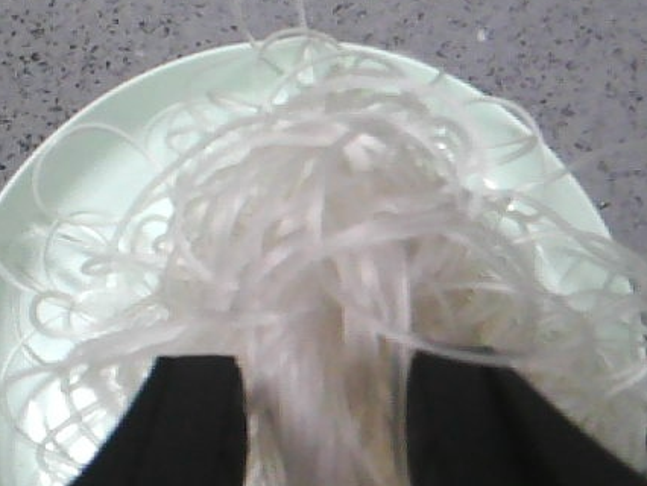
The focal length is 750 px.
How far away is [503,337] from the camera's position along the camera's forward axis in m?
0.14

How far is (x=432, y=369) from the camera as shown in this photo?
0.11 metres

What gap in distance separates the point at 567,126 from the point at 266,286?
143mm

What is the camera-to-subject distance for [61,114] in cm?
24.1

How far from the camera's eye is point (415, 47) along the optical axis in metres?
0.25

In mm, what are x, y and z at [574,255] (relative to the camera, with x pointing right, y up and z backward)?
(70, -3, -212)

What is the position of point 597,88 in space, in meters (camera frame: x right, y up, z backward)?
(0.091, 0.051, -0.249)

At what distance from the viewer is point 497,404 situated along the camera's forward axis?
10.1 centimetres

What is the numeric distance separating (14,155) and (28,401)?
80mm

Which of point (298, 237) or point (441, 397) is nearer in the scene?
point (441, 397)

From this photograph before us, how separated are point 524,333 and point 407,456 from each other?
39mm

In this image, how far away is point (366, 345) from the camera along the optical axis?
13.2 centimetres

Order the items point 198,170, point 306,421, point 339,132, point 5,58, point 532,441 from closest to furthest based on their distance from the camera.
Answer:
point 532,441 → point 306,421 → point 339,132 → point 198,170 → point 5,58

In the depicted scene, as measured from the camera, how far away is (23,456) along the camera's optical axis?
0.20 metres

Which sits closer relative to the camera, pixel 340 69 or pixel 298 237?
pixel 298 237

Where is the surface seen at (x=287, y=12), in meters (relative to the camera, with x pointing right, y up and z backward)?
(-0.012, 0.080, -0.256)

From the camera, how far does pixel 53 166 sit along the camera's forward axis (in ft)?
0.70

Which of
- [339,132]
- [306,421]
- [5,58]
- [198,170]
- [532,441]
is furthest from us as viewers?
[5,58]

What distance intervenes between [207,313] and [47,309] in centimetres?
8.1

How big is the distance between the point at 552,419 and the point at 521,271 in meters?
0.06

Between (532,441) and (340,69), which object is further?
(340,69)

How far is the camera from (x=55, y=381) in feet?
0.68

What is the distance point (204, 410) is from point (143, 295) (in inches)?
4.75
